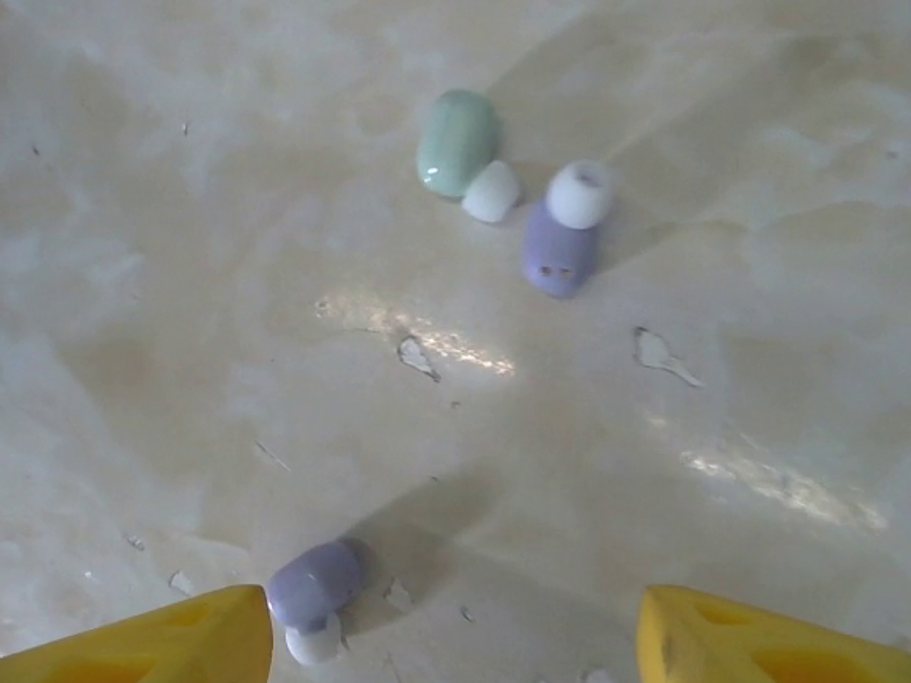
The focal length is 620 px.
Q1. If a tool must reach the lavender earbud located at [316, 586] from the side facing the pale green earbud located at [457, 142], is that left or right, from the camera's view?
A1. Right

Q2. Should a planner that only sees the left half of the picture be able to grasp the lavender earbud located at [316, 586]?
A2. Yes

